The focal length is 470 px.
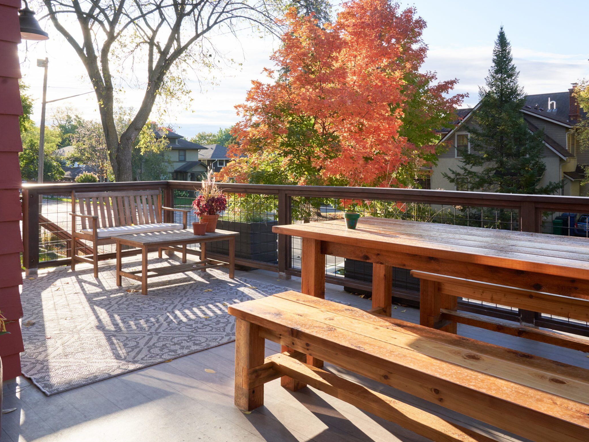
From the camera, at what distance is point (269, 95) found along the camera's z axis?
862 centimetres

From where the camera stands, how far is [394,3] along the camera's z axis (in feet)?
46.2

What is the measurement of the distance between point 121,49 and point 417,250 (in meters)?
11.4

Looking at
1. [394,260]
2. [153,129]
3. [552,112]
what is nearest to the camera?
[394,260]

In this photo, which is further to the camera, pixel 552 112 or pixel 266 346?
pixel 552 112

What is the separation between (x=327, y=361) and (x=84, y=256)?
465 cm

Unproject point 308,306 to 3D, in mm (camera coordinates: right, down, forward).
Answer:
(67, 408, 2253)

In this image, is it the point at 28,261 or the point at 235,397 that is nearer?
the point at 235,397

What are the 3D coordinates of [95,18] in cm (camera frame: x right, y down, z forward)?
(-450, -457, 1058)

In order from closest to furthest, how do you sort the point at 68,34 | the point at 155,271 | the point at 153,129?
the point at 155,271 → the point at 68,34 → the point at 153,129

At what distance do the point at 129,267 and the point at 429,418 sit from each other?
4490mm

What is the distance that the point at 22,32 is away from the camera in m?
3.18

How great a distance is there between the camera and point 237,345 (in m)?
2.21

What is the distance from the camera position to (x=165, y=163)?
32.9 meters

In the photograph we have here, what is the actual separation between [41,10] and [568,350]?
11743mm

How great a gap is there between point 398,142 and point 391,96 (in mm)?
1494

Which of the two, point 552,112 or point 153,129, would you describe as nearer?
point 153,129

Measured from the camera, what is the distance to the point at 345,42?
945 centimetres

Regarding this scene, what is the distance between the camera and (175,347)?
9.98 feet

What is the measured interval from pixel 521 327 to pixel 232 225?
150 inches

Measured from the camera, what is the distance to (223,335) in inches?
128

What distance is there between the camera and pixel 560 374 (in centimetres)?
153

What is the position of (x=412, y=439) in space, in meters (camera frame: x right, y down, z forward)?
(0.50, 0.93, 2.01)
